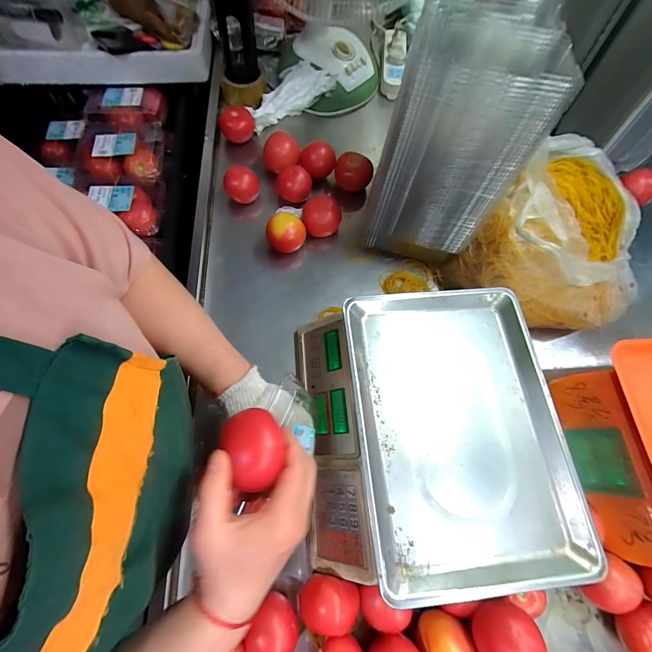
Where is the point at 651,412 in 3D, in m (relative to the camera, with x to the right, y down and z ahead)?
(0.417, 0.111, 0.421)

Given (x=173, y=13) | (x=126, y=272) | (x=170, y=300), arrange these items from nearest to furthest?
(x=126, y=272), (x=170, y=300), (x=173, y=13)

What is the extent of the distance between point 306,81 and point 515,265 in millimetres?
537

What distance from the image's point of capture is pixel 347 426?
41.8 cm

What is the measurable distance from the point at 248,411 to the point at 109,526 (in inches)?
4.59

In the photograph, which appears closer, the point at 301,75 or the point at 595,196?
the point at 595,196

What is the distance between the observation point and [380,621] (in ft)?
1.211

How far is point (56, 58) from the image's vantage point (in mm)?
571

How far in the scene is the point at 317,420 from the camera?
0.447 m

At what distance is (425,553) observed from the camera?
1.130ft

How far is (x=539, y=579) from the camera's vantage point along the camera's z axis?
338 millimetres

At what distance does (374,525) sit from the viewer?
1.155 ft

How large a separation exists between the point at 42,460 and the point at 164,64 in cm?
78.5

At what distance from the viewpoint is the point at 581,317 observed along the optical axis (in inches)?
19.78

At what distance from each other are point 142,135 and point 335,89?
431 millimetres

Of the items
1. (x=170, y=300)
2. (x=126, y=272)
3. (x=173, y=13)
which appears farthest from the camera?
(x=173, y=13)

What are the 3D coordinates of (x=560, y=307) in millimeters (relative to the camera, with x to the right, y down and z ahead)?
(357, -28, 494)

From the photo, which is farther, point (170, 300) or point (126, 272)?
point (170, 300)

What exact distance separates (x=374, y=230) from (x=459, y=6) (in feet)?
1.149

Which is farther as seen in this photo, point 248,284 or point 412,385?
point 248,284

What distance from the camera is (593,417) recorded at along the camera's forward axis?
45.4 cm

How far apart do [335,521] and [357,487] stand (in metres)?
0.056

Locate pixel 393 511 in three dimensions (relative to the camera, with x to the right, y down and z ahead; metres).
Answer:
(0.074, 0.208, 0.354)
